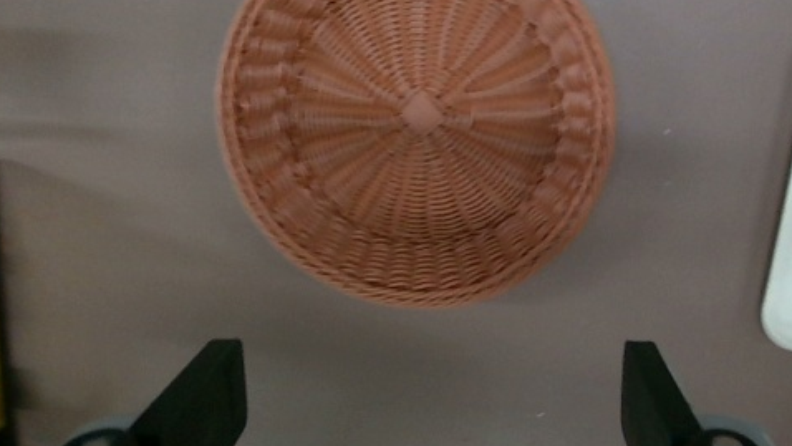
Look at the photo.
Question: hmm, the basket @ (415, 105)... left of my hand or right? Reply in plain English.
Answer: Relative to the end effector, the basket @ (415, 105) falls on the left.

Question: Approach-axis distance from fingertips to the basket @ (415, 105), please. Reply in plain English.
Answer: The along-axis distance from the fingertips to the basket @ (415, 105) works out to 35.9 cm.

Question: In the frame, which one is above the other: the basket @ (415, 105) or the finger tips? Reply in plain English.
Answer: In the frame, the basket @ (415, 105) is above the finger tips.

